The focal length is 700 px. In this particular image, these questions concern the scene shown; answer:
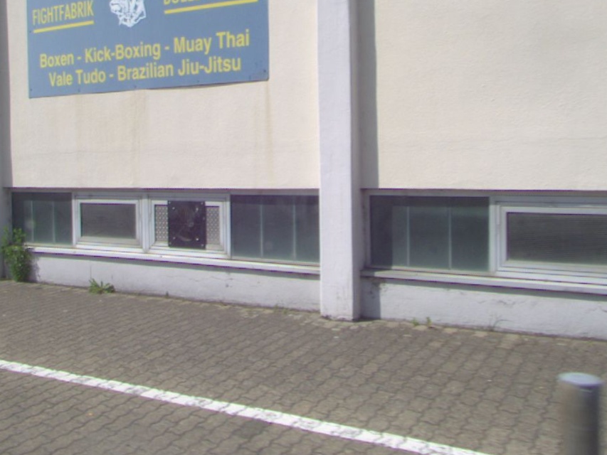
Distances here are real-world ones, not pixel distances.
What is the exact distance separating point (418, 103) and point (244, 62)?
5.24ft

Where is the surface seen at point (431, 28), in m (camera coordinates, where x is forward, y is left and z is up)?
(5.34, -0.97, 1.46)

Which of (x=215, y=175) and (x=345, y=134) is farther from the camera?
(x=215, y=175)

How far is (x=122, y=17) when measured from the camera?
6630 mm

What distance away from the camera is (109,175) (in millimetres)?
6920

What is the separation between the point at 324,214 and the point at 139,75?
2.36 m

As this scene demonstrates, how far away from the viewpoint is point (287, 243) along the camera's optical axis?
6.10 metres

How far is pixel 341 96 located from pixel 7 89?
4.13 metres

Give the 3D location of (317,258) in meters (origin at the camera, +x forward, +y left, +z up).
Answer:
(5.99, -0.11, -0.25)

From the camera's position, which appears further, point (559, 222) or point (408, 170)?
point (408, 170)

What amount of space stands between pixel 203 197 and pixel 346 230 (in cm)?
155

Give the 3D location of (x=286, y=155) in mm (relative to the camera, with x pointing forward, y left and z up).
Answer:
(6014, 149, 600)

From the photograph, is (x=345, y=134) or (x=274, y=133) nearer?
(x=345, y=134)

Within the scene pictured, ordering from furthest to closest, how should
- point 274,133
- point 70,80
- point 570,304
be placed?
point 70,80 → point 274,133 → point 570,304

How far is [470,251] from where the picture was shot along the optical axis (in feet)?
17.8

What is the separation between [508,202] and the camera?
5293mm

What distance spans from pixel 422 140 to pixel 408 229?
671 millimetres

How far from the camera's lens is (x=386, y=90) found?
5587mm

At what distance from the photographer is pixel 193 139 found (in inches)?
253

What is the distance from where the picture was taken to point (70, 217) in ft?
23.8

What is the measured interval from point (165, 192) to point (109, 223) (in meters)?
0.81

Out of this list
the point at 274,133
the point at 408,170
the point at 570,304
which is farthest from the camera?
the point at 274,133

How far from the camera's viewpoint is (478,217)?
17.6ft
